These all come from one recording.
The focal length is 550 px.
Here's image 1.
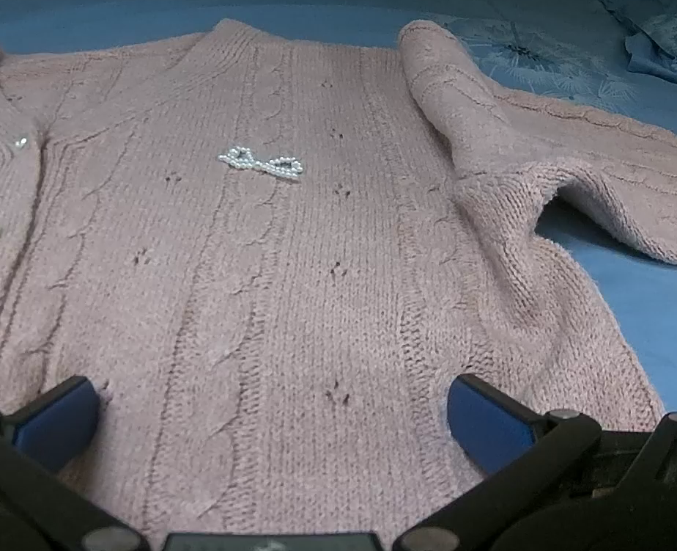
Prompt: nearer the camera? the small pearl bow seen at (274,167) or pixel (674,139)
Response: The small pearl bow seen at (274,167).

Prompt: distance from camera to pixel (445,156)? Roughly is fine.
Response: 250 mm.

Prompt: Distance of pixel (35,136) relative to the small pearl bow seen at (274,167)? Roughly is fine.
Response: 125 mm.

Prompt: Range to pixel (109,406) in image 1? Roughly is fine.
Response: 137 mm.

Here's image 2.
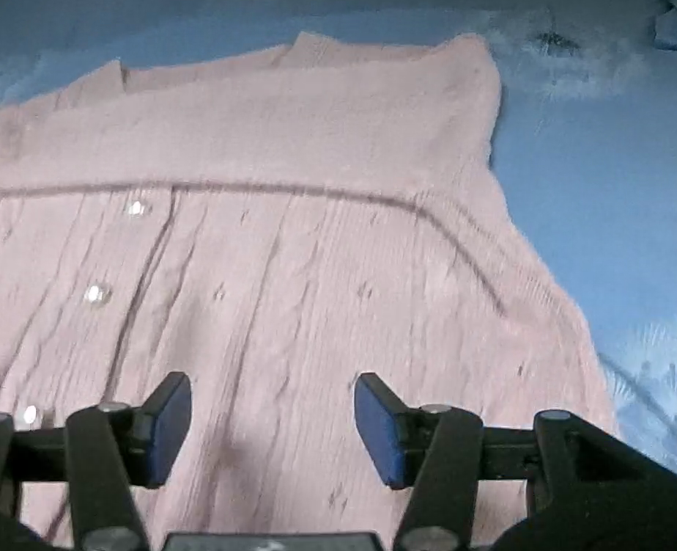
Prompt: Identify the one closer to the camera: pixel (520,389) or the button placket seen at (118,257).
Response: Pixel (520,389).

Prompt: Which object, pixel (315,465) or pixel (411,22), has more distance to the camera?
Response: Pixel (411,22).

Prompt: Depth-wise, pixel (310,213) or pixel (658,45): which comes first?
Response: Pixel (310,213).

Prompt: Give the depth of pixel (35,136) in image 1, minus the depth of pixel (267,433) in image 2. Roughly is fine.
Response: 41 mm.

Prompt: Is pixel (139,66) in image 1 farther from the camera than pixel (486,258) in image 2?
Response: Yes.

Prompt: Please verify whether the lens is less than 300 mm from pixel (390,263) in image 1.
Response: Yes.

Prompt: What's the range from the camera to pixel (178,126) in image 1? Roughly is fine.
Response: 252 mm.

